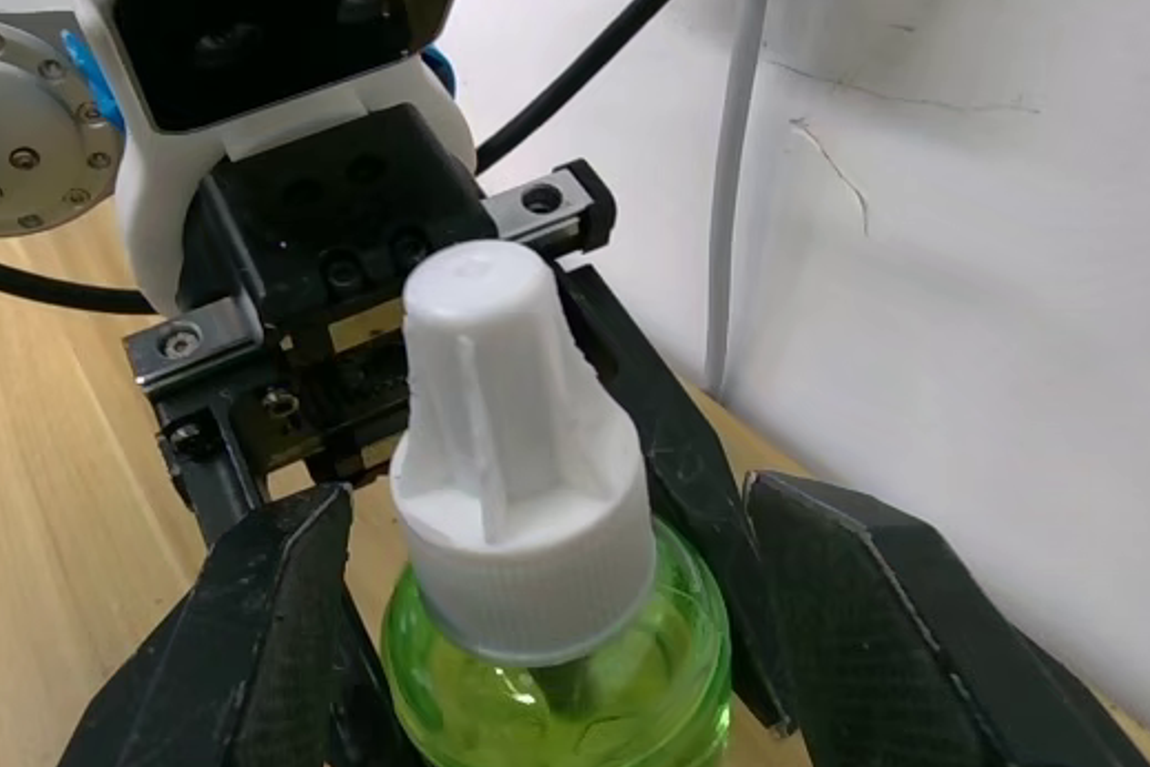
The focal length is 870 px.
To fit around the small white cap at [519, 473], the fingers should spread 2.6 cm.
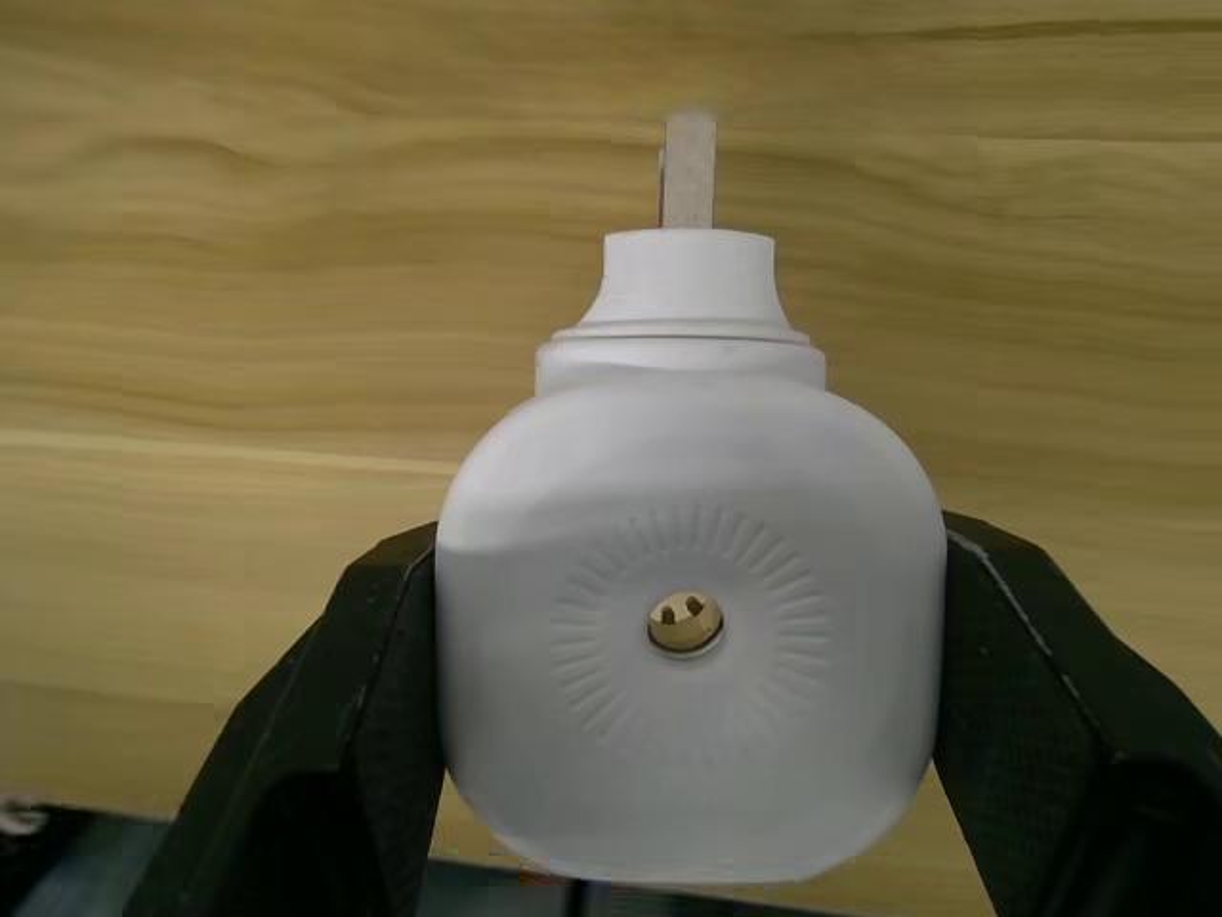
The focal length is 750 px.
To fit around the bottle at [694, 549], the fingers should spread 5.6 cm.
